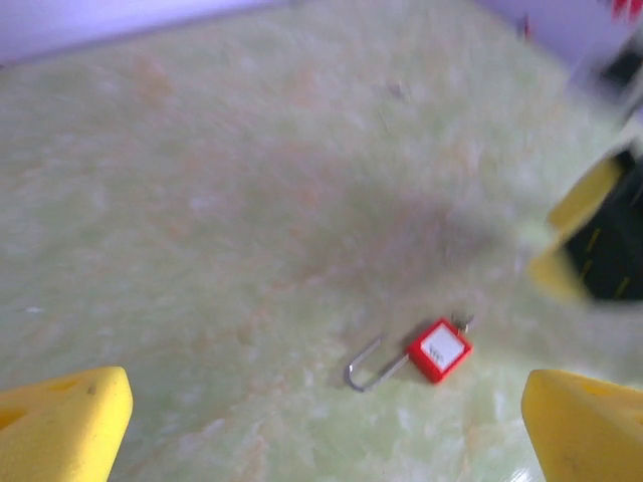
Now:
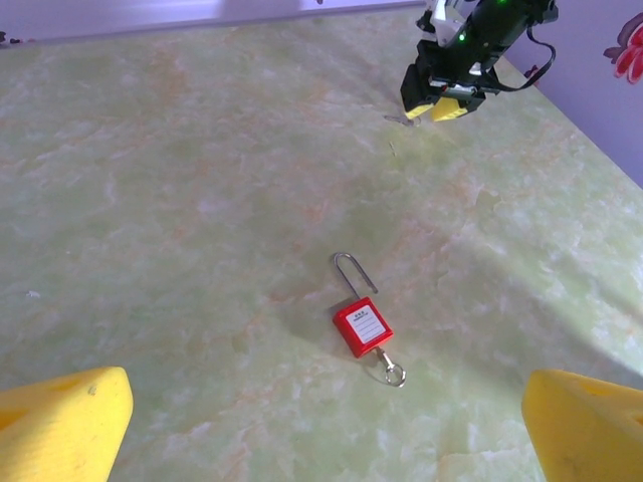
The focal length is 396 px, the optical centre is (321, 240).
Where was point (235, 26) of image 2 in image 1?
[211, 21]
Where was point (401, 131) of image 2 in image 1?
[391, 103]
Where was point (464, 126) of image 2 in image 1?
[457, 89]
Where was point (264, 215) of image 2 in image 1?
[258, 204]
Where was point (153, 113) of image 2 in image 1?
[136, 117]
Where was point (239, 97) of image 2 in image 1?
[222, 91]
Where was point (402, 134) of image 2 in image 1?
[393, 106]
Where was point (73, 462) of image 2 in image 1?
on the gripper
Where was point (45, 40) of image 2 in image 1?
[23, 59]
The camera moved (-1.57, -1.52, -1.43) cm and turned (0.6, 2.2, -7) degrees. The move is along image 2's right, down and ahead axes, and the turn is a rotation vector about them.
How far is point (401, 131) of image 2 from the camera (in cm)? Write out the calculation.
Match in image 1: (391, 103)
Lens distortion: small
Without the rotation = (391, 103) rotated by (-0.6, -2.2, 7) degrees = (391, 117)
Disparity in y = 117 − 131 = -14 px
Pixels from centre = 117 − 240 = -123 px
Depth = (focal length × move down − pixels from centre × move ahead) / disparity = (396 × (-1.52) − (-123) × (-1.43)) / (-14) = (-601.92 − 175.89) / (-14) = -777.81 / (-14) = 55.6 cm
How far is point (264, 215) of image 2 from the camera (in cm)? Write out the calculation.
Match in image 1: (258, 204)
Lens distortion: small
Without the rotation = (258, 204) rotated by (-0.6, -2.2, 7) degrees = (247, 200)
Disparity in x = 247 − 264 = -17 px
Pixels from centre = 247 − 321 = -74 px
Depth = (focal length × move right − pixels from centre × move ahead) / disparity = (396 × (-1.57) − (-74) × (-1.43)) / (-17) = (-621.72 − 105.82) / (-17) = -727.54 / (-17) = 42.8 cm
